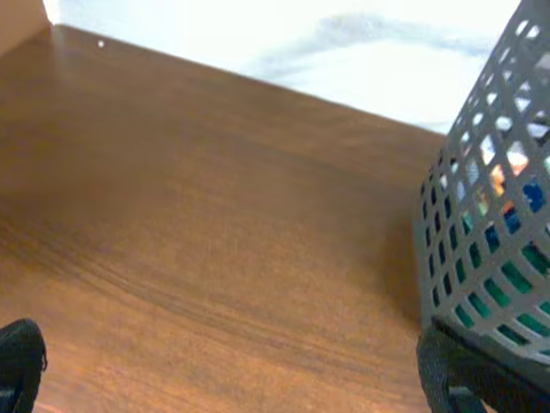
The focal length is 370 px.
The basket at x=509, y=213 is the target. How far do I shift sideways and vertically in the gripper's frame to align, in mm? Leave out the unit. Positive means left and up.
[-182, -40]

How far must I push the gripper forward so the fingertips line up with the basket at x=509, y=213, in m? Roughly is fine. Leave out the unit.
0.15

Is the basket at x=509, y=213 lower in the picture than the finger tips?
no

